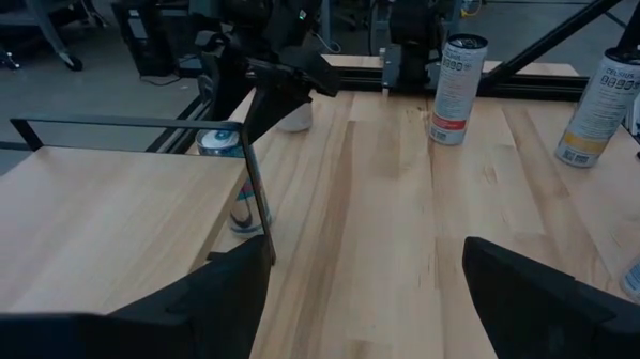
Question: Does the blue-and-silver can at <217, 143> lie closer than 0.6 m to the tips of the claw?
Answer: yes

